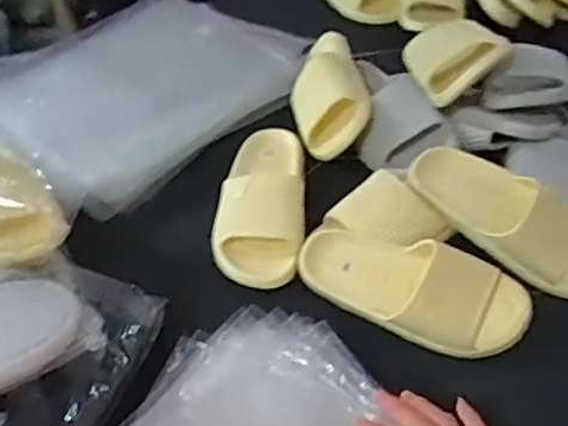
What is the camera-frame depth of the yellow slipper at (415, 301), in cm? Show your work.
Edges: (308, 236), (523, 337)
Actual span parallel to the image plane ≈ 25.6 cm
Apparent span = √((523 − 308)² + (337 − 236)²) = 238 px
Focal length ≈ 680 px
Distance = focal length × actual span ÷ apparent span = 680 × 25.6 ÷ 238 = 73.1 cm
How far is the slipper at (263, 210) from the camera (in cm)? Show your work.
Edges: (277, 128), (248, 287)
Actual span parallel to the image plane ≈ 20.0 cm
Apparent span = √((277 − 248)² + (287 − 128)²) = 162 px
Distance = focal length × actual span ÷ apparent span = 680 × 20.0 ÷ 162 = 84.0 cm
